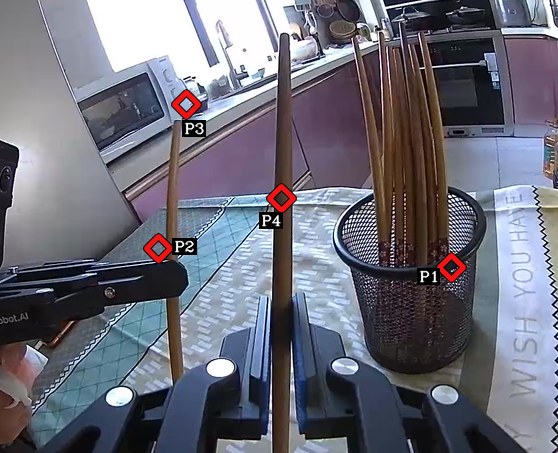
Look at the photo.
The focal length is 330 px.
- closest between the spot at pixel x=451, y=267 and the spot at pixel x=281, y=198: the spot at pixel x=281, y=198
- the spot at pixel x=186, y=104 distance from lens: 105.9 cm
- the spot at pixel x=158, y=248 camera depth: 47.1 cm
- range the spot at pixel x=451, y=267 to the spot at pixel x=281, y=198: 8.7 cm
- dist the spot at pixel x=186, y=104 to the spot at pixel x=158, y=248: 76.4 cm
